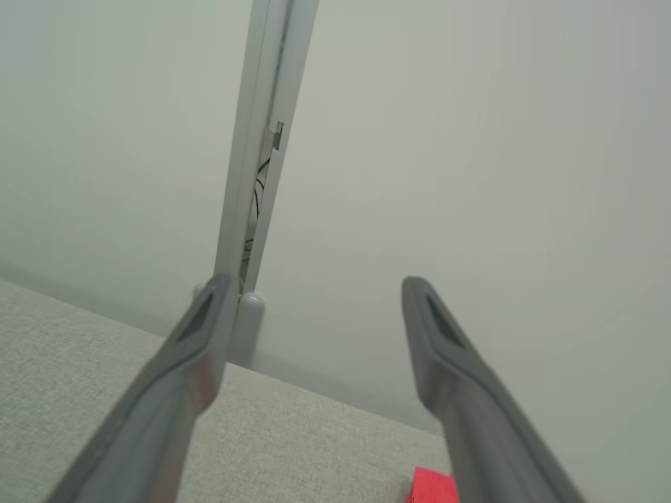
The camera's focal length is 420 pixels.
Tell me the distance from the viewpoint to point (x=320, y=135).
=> about 49.2 centimetres
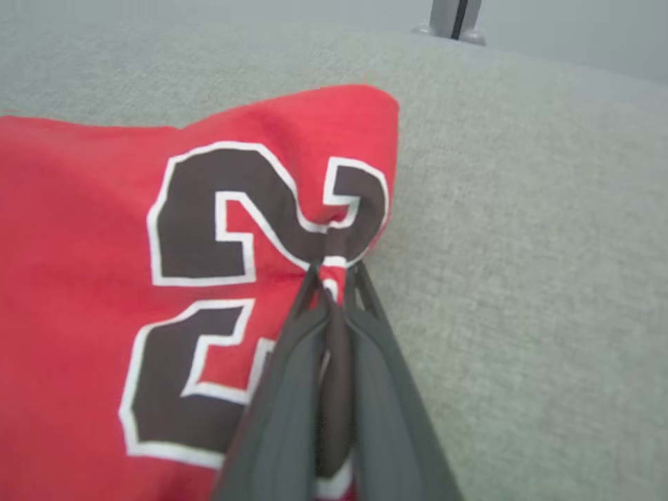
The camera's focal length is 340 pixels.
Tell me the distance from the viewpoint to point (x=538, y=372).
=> about 10.1 centimetres
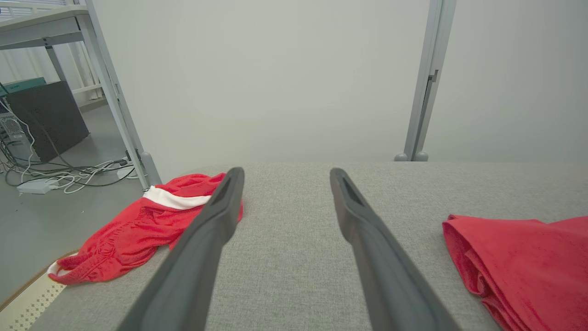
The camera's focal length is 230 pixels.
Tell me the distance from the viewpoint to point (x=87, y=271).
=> about 25.4 centimetres
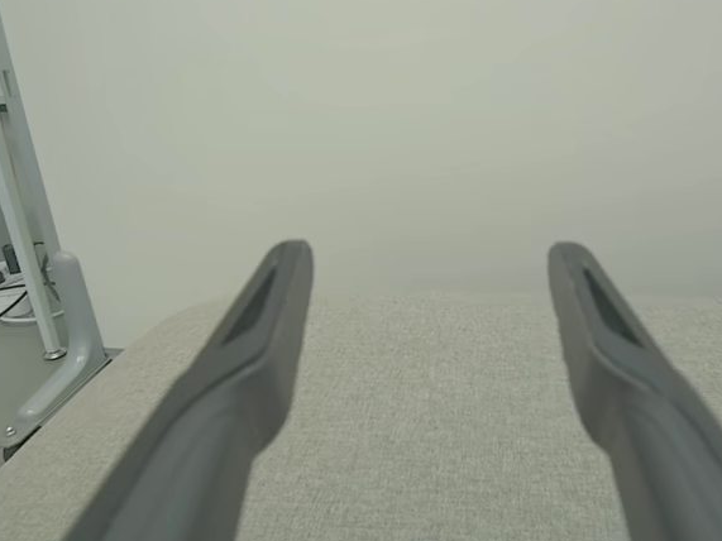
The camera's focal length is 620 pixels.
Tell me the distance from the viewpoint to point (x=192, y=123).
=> about 80.0 centimetres
